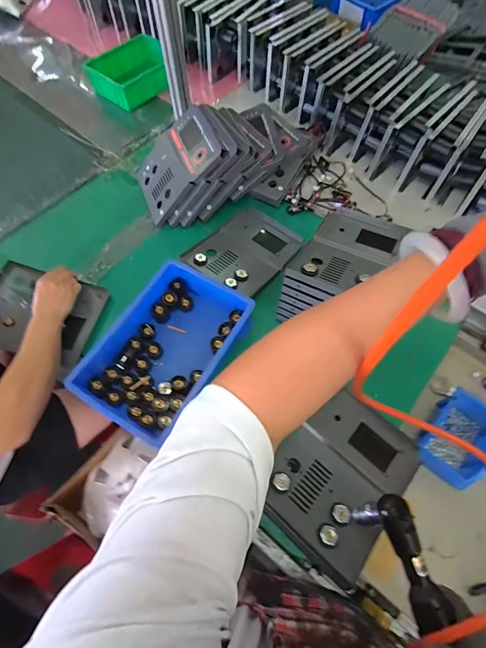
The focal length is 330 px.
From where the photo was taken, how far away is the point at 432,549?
60.2cm

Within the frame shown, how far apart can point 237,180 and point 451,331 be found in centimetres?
55.0

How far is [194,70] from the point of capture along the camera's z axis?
111.4 centimetres

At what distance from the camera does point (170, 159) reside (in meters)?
0.764

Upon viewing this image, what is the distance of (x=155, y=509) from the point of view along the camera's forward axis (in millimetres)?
198

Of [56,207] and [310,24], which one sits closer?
[56,207]

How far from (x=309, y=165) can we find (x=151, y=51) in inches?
26.41

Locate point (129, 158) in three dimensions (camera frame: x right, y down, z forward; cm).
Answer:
(-30.7, -44.8, 90.3)

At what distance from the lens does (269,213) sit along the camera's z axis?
0.810m

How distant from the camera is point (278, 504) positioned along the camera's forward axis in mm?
492

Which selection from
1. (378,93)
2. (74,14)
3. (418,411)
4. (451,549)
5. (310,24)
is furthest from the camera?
(74,14)

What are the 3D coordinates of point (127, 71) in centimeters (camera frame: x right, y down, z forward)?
(-36.5, -79.6, 105.5)

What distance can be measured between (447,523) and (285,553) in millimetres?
327

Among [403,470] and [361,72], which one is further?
[361,72]

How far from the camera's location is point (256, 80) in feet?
3.283

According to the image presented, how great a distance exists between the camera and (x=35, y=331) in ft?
2.003

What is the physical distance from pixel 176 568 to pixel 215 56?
48.17 inches

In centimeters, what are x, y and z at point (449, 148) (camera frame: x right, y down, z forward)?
(46.0, -39.0, 74.5)

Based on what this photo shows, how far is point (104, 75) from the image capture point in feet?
3.382

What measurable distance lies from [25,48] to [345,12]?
3.843 feet

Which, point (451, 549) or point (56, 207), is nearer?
point (451, 549)

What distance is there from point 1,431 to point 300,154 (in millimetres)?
826

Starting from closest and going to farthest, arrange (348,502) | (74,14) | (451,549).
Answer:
(348,502) < (451,549) < (74,14)
